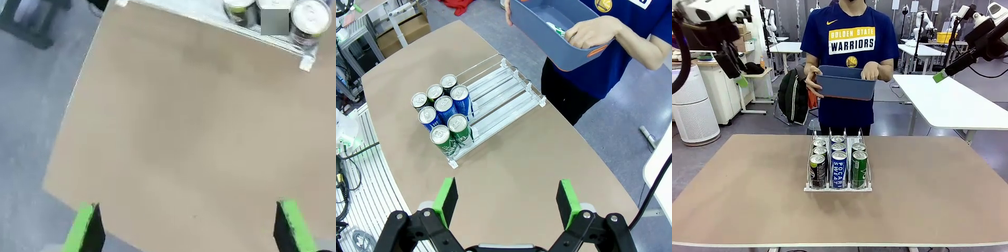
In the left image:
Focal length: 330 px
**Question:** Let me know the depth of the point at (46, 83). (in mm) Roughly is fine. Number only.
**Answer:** 1695

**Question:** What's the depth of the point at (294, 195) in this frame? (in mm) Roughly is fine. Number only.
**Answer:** 512

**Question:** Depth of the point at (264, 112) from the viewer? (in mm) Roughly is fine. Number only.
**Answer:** 524

